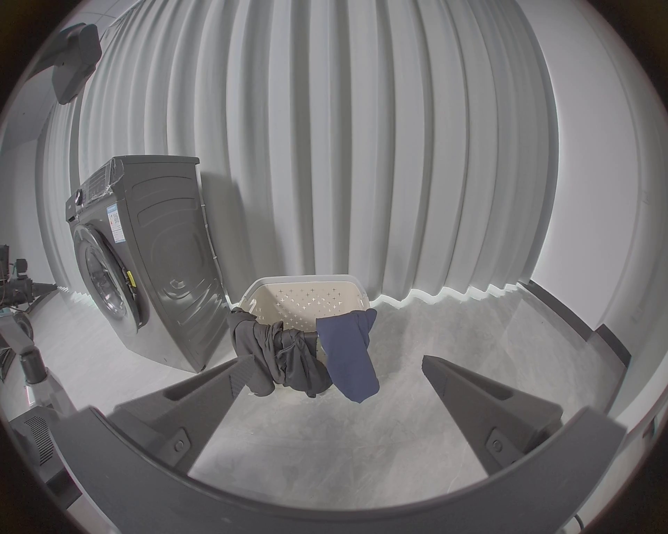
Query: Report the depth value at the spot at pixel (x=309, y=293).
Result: 67.7 centimeters
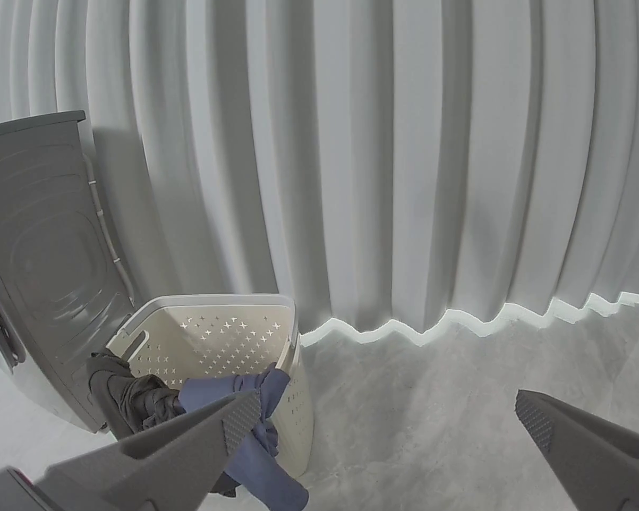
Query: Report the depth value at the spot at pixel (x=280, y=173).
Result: 73.1 centimeters
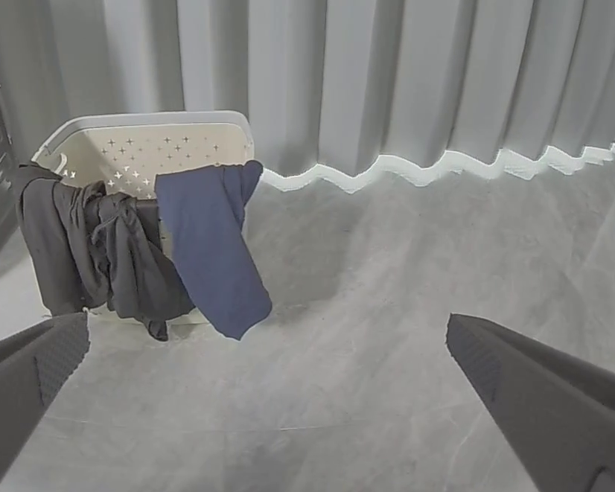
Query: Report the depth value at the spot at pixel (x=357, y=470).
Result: 59.8 centimeters
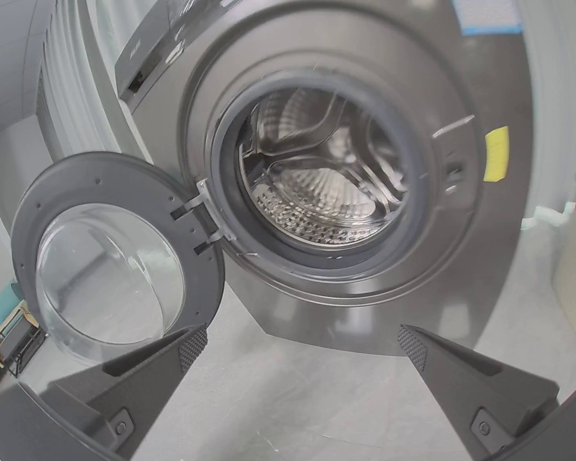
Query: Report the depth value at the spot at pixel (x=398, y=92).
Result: 16.3 centimeters
